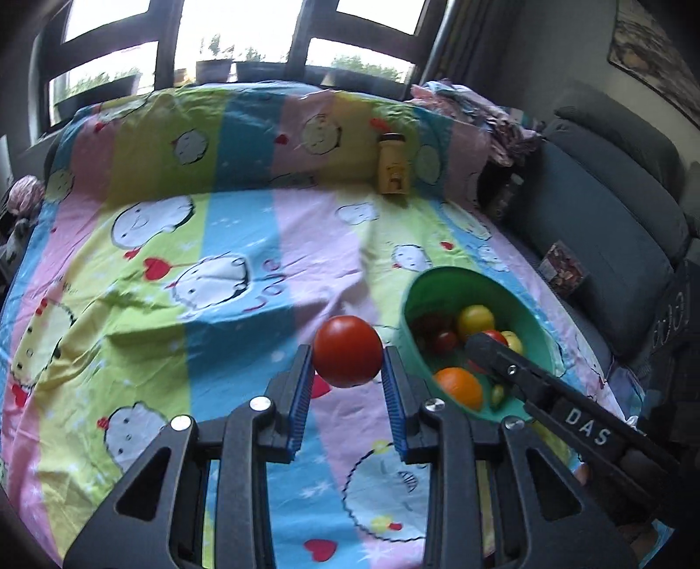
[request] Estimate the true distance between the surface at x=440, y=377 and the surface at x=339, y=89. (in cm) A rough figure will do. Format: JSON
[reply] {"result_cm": 137}
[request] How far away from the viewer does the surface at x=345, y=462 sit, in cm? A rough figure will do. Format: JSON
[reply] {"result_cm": 20}
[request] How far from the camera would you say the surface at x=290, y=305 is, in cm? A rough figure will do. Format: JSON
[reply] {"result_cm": 28}
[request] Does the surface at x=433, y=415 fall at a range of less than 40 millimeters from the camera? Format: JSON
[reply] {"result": false}
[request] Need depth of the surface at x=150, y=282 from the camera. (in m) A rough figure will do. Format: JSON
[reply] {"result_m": 0.27}
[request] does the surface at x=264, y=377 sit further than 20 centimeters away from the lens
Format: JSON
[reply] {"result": true}
